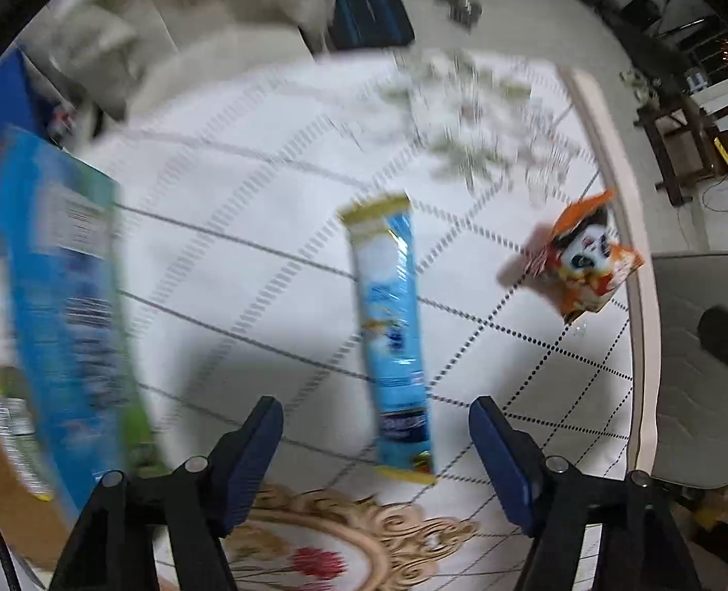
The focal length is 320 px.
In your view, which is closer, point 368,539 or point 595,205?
point 595,205

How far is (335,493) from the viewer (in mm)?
183

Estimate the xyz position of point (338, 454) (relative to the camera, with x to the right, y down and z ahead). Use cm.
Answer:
(-1.7, 10.0, 18.3)

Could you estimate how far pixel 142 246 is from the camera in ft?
0.551

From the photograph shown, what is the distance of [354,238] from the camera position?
0.181 meters

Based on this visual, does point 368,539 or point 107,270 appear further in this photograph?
point 368,539

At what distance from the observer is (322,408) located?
0.596 ft

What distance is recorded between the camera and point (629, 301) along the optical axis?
0.204 metres

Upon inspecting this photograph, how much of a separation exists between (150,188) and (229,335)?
0.113m

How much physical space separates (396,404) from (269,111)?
0.642 ft

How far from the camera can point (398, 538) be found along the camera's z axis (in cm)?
18.7

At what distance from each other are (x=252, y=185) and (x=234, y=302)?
7.0 cm

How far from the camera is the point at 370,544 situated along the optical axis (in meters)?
0.185

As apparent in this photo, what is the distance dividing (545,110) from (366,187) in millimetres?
169

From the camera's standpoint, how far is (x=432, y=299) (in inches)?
7.38

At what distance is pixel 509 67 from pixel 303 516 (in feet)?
1.244

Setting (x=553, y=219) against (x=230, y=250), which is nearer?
(x=230, y=250)

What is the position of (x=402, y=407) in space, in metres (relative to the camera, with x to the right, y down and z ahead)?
(0.021, 0.061, 0.165)

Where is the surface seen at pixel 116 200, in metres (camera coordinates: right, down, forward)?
(-0.171, -0.068, 0.164)

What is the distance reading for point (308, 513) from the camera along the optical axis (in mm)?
181

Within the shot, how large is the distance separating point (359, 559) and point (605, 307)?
0.916 feet
